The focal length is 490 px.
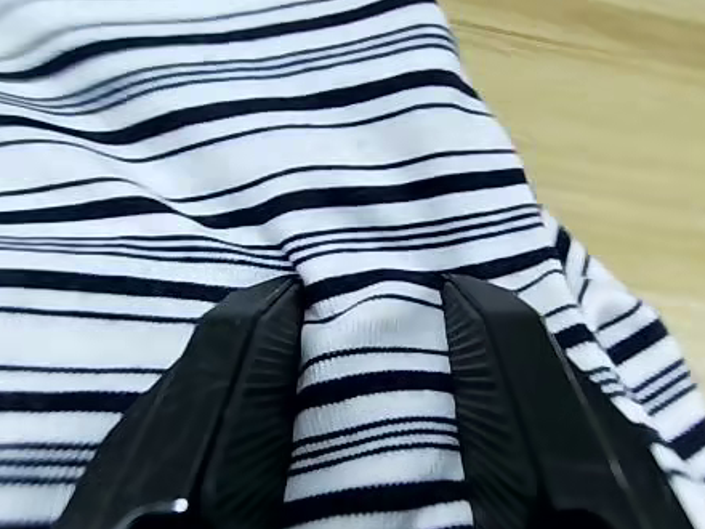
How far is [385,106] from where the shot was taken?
12.6 centimetres

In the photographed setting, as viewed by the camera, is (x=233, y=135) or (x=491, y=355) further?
(x=233, y=135)

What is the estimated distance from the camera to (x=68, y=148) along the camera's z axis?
0.115m

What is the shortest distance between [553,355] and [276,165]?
7.6cm

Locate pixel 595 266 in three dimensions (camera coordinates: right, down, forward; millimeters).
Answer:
(54, 1, 106)

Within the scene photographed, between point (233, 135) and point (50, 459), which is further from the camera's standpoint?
point (233, 135)

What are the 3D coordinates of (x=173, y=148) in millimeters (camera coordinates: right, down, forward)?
(-42, -27, 117)

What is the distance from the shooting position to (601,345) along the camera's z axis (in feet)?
0.338

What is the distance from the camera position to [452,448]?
0.081 metres

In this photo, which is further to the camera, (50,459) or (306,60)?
(306,60)

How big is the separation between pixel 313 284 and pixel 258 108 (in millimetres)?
52

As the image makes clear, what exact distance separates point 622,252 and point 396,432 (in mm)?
70

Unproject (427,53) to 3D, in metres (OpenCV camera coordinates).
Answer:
(0.022, -0.061, 0.138)

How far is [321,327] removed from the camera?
0.094m

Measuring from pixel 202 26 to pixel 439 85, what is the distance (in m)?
0.068

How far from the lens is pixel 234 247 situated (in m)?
0.106

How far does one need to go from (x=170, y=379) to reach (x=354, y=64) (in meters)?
0.102

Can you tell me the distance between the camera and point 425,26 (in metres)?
0.145

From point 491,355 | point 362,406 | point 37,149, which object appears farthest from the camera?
point 37,149

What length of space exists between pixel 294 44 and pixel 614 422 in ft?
0.407

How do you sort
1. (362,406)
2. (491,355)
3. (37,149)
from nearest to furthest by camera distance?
(491,355) → (362,406) → (37,149)

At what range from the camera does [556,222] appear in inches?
4.27

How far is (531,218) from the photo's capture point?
0.369 feet
